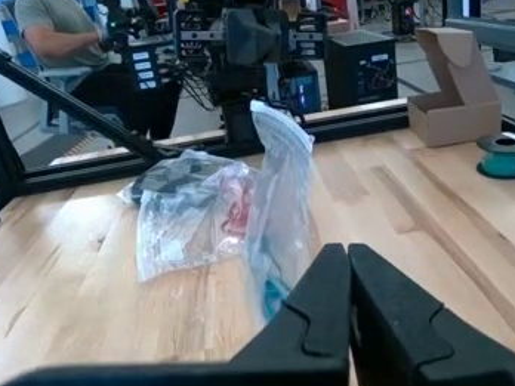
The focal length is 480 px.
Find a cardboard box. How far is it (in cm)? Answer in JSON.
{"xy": [453, 113], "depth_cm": 65.1}
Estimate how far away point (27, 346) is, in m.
0.382
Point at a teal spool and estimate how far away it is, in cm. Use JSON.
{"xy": [506, 164], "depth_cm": 54.3}
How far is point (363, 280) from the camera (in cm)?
8.6
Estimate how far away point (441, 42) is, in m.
0.614
